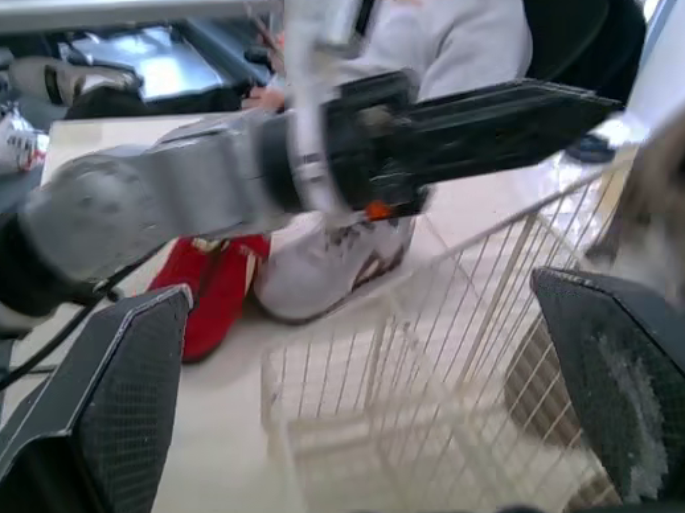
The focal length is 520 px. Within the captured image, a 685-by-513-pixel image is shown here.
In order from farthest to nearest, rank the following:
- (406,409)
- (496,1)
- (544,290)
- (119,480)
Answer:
(496,1) → (406,409) → (544,290) → (119,480)

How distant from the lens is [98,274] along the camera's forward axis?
250 millimetres

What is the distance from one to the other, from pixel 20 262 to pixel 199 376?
0.595 ft

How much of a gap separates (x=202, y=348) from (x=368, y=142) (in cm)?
22.6

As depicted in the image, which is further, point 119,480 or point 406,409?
point 406,409

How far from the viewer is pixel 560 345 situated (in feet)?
0.318

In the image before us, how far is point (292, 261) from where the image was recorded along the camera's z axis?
43.6cm

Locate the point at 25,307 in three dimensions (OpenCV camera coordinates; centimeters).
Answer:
(-15.9, 2.6, 25.2)

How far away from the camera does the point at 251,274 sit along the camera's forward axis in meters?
0.413

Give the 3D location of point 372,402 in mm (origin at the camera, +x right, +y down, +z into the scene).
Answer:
(24, 114, 396)

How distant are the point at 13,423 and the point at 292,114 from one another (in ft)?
0.584

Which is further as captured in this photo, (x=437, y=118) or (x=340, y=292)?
(x=340, y=292)

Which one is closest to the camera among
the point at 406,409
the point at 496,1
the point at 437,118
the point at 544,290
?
the point at 544,290

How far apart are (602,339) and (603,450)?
0.70 inches

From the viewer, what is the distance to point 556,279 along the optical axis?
0.319ft

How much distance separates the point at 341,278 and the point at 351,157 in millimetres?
231

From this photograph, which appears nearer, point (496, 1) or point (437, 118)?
point (437, 118)

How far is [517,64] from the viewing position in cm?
82.2

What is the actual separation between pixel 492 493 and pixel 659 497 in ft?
1.033

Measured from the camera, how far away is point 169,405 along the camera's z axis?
0.087 m

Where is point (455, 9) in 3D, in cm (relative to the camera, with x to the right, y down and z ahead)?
(17.6, -38.2, 81.3)

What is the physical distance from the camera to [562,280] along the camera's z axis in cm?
9.4

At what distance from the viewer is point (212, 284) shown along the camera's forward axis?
0.382 metres
